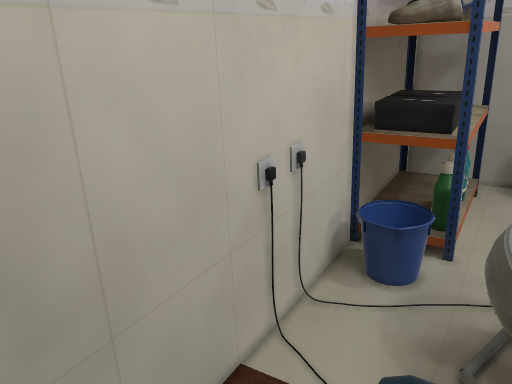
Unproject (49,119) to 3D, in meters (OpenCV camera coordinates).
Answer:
(-0.319, -0.112, 0.659)

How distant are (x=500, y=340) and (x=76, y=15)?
140.4cm

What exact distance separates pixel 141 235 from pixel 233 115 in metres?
0.39

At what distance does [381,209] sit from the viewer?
5.856 feet

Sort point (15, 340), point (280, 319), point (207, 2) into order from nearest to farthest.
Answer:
point (15, 340) < point (207, 2) < point (280, 319)

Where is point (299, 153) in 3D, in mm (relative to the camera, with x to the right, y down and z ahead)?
(140, -124, 1377)

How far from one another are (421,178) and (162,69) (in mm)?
2057

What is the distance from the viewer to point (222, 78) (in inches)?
39.92

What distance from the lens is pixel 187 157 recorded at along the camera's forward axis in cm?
94.7

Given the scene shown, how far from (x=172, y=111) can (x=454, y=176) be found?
125.3 cm

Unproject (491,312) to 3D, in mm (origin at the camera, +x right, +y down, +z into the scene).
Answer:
(809, 414, 1467)

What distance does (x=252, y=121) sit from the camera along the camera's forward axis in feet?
3.78

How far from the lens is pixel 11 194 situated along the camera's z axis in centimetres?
62.6

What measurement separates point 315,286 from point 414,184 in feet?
3.61

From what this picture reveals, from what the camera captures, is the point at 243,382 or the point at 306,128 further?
the point at 306,128

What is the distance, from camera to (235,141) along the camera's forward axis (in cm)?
109.8

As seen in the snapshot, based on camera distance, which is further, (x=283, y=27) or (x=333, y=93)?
(x=333, y=93)

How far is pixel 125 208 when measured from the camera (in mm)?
815

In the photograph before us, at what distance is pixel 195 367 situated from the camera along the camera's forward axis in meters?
1.09

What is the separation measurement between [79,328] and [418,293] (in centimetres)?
124.7

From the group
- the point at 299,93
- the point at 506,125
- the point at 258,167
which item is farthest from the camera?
the point at 506,125

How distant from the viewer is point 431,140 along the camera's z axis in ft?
5.56

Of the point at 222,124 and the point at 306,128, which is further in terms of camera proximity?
the point at 306,128
